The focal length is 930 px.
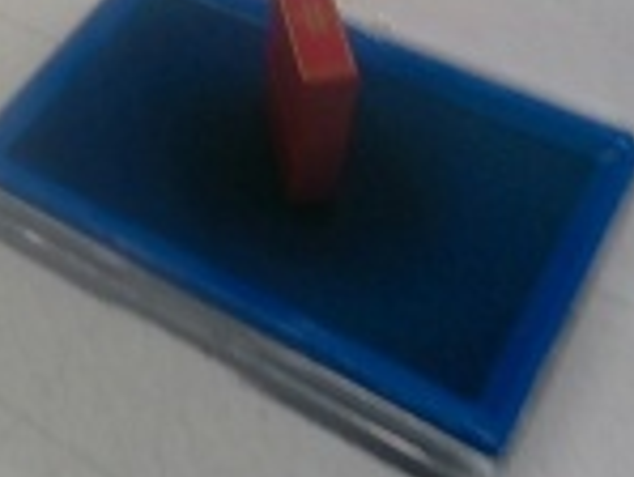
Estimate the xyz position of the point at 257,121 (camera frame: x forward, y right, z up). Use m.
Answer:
(0.219, -0.014, 0.028)

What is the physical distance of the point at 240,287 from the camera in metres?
0.195

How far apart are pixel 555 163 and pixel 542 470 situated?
66 mm

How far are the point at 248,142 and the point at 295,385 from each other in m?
0.056

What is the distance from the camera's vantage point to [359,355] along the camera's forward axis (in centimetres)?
19.0

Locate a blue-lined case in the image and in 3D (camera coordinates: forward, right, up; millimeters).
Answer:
(406, 236), at (206, 18, 1)

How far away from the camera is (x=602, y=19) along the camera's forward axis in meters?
0.262

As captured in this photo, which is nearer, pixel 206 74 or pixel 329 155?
pixel 329 155

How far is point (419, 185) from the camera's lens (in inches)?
8.38

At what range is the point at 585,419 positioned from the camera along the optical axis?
204mm

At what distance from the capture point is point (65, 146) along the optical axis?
0.693 ft

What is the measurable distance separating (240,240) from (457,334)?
48mm

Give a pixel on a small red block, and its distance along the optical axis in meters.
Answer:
(317, 78), 0.171 meters

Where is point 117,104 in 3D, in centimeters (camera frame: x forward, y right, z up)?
(21.9, -4.8, 3.2)

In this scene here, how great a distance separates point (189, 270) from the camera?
0.644 ft

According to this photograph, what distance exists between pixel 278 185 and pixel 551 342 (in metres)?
0.064

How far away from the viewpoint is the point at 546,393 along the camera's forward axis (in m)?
0.206

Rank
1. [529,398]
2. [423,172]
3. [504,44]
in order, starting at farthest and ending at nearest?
[504,44]
[423,172]
[529,398]

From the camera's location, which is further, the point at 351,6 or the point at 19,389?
the point at 351,6
